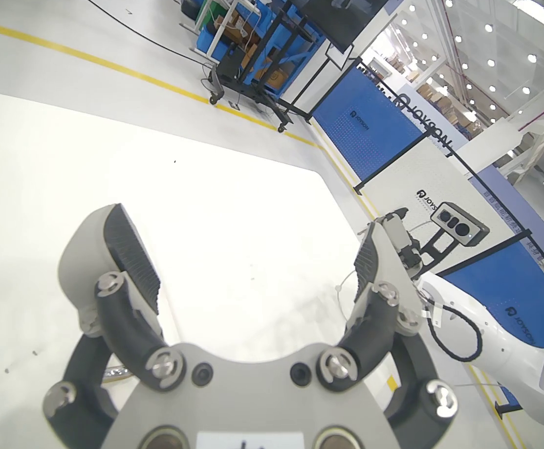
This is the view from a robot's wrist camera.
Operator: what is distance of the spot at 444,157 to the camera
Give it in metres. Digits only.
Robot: 2.6
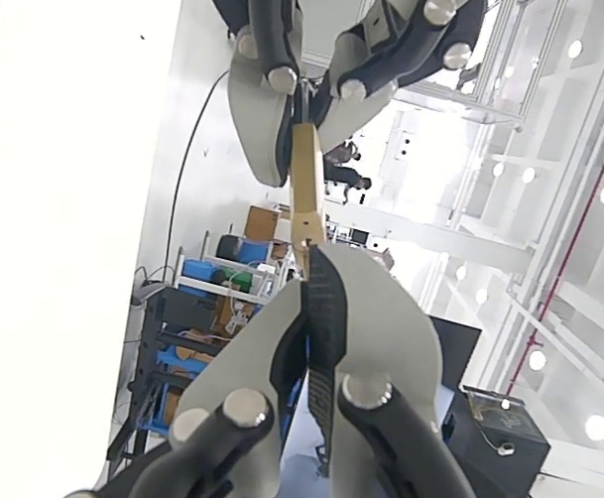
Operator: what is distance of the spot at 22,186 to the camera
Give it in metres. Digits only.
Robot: 0.3
